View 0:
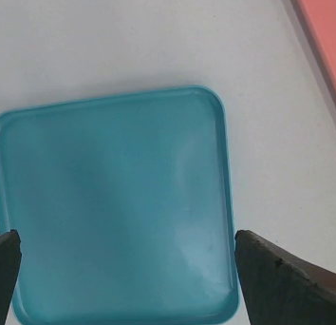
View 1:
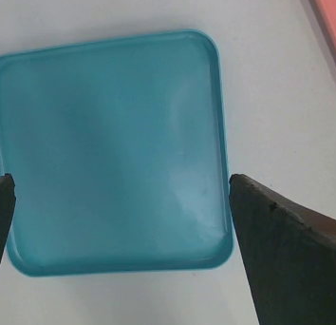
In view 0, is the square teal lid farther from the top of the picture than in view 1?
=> Yes.
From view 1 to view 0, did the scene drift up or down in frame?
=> Down.
